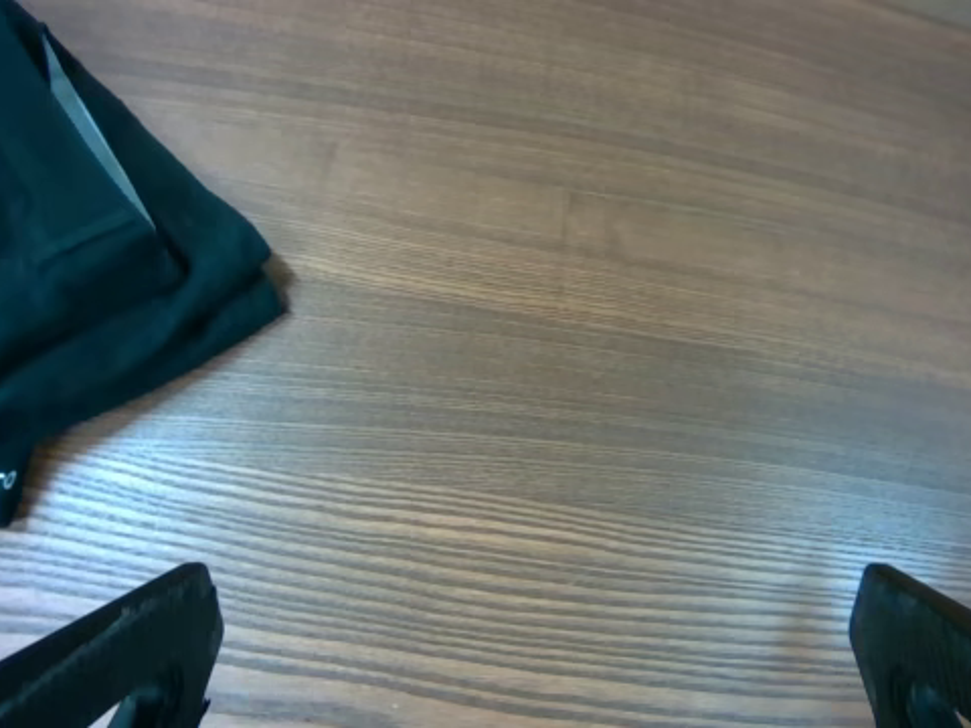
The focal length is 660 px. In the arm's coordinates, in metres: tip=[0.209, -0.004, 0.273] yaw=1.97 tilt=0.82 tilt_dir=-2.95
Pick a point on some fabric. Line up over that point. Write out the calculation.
Fabric: at (79, 280)
Going straight down, the gripper lands at: (424, 596)
Error right in the image: about -0.178 m
Error up in the image: about 0.141 m
Image right, in the arm's axes = (cos(yaw), sin(yaw)) = (cos(1.97), sin(1.97)) = (-0.389, 0.921)
Image up, in the arm's axes = (-sin(yaw), cos(yaw)) = (-0.921, -0.389)
Move = error right * image right + error up * image up = -0.178 * (-0.389, 0.921) + 0.141 * (-0.921, -0.389) = (-0.061, -0.219) m
New position = tip + move = (0.209, -0.004) + (-0.061, -0.219) = (0.148, -0.223) m
Distance to move = sqrt((-0.061)^2 + (-0.219)^2) = 0.227 m
Lined up to begin with (within 0.02 m)? 0.227 >= 0.02, so no
